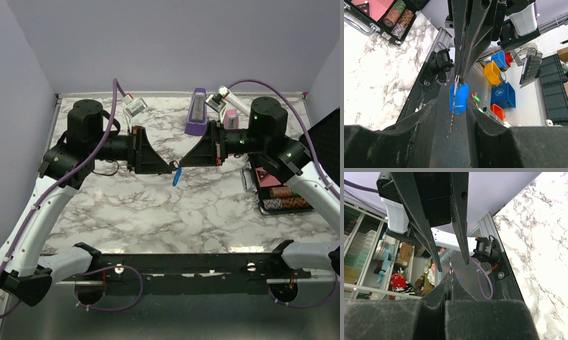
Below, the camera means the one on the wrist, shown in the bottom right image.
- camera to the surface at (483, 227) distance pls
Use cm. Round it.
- It's about 78cm away.
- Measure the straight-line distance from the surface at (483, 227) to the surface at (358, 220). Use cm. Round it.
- That's roughly 232cm.
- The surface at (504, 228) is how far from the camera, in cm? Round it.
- It's about 64cm away.
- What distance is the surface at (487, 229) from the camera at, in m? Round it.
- 0.74m.
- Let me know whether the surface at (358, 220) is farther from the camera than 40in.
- yes
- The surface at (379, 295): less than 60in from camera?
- no
